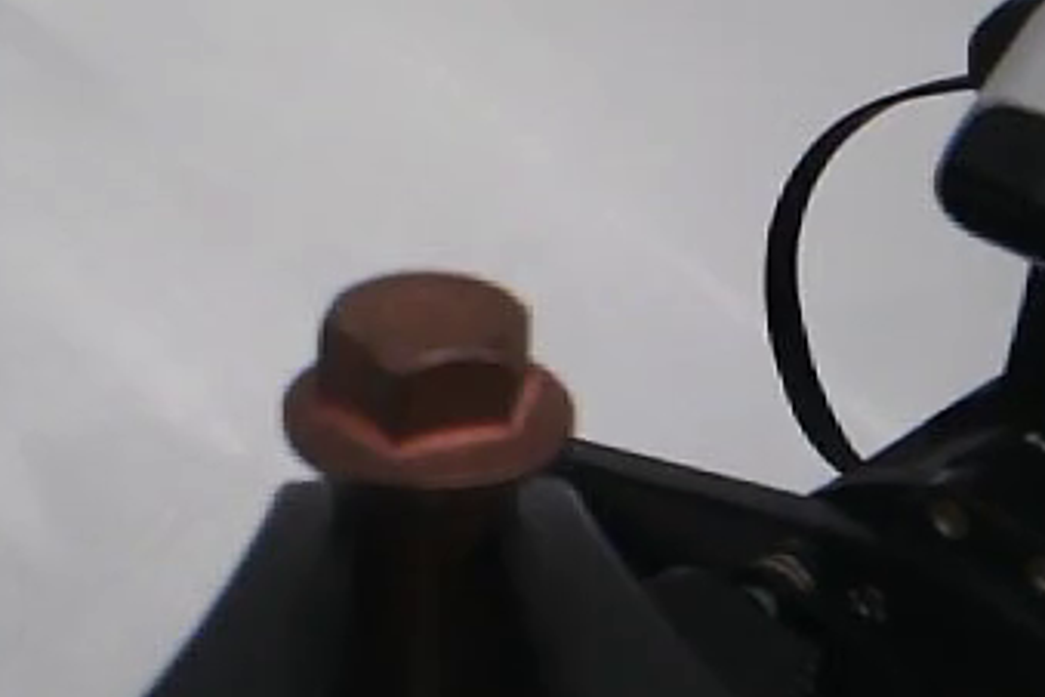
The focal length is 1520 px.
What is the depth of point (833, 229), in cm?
71.9
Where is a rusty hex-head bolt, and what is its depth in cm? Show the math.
Location: (423, 396)
Edge pixels: (297, 380), (556, 380)
Size in pixels = 556 - 297 = 259 px
Physical size ≈ 1.8 cm
Distance from the camera = focal length × physical size / size in pixels = 1520 × 1.8 / 259 = 10.6 cm
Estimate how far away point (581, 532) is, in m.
0.10
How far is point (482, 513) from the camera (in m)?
0.10
